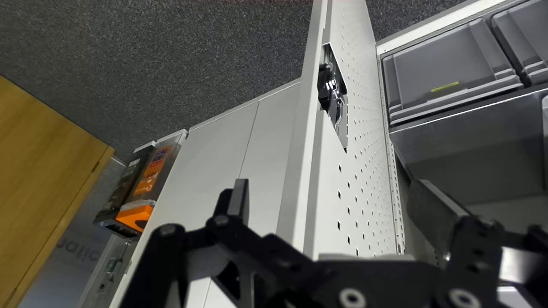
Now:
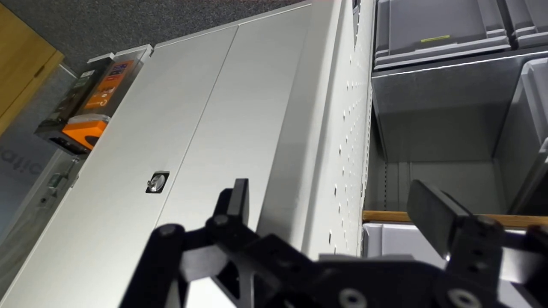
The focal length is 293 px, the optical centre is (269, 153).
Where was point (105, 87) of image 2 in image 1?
[149, 173]
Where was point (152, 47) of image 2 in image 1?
[187, 130]
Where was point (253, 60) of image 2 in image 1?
[276, 131]
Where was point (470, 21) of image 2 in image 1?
[475, 65]
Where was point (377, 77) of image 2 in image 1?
[395, 132]
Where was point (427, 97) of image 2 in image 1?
[452, 142]
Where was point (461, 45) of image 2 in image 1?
[472, 90]
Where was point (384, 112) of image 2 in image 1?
[411, 162]
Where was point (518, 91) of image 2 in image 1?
[546, 125]
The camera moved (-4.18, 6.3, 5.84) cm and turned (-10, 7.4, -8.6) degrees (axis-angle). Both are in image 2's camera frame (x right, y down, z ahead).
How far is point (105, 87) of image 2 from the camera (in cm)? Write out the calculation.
In image 1: (149, 173)
Lens distortion: small
Corrected for the turn = (149, 173) rotated by (10, -7.4, 8.6) degrees = (103, 99)
Shift in y = 99 − 87 = 12 px
Pixels from centre = 99 − 153 = -54 px
Depth = (focal length × move down − pixels from centre × move ahead) / shift = (293 × 6.3 − (-54) × 5.84) / 12 = (1845.9 − (-315.36)) / 12 = 2161.26 / 12 = 180.1 cm
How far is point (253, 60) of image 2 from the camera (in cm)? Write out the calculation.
In image 1: (276, 131)
Lens distortion: small
Corrected for the turn = (276, 131) rotated by (10, -7.4, 8.6) degrees = (245, 77)
Shift in y = 77 − 60 = 17 px
Pixels from centre = 77 − 153 = -76 px
Depth = (focal length × move down − pixels from centre × move ahead) / shift = (293 × 6.3 − (-76) × 5.84) / 17 = (1845.9 − (-443.84)) / 17 = 2289.74 / 17 = 134.7 cm
